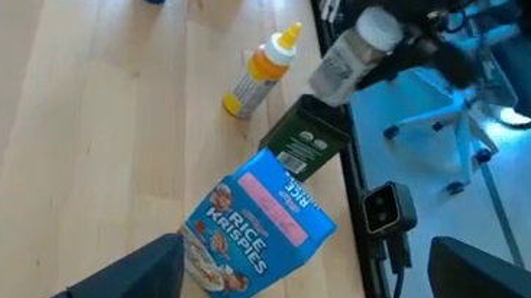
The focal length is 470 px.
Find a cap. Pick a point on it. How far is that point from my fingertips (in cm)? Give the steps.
Where the fingertips would meet: at (305, 255), depth ≈ 11.0 cm
Cap: at (378, 26), depth ≈ 42.8 cm
Forward = object depth - fingertip depth = 42.8 - 11.0 = 31.8 cm
Right of the fingertips ≈ 9.6 cm
Down from the fingertips ≈ -15.4 cm
Straight-line distance = sqrt(forward^2 + right^2 + down^2) = sqrt(31.8^2 + 9.6^2 + (-15.4)^2) = 36.6 cm
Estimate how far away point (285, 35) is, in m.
0.416
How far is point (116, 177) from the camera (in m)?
0.384
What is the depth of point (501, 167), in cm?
242.3
